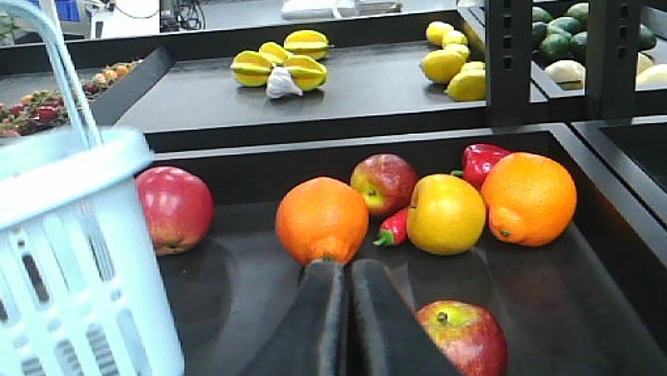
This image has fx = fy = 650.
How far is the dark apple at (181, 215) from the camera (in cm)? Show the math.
Physical size ≈ 9.0 cm
Edges: (168, 167), (190, 248)
Size in pixels = √((190 - 168)² + (248 - 167)²) = 84 px
Depth = focal length × physical size / size in pixels = 650 × 9.0 / 84 = 69.6 cm
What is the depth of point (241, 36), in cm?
152.2
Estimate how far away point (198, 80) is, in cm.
137.9
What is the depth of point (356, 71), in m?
1.333
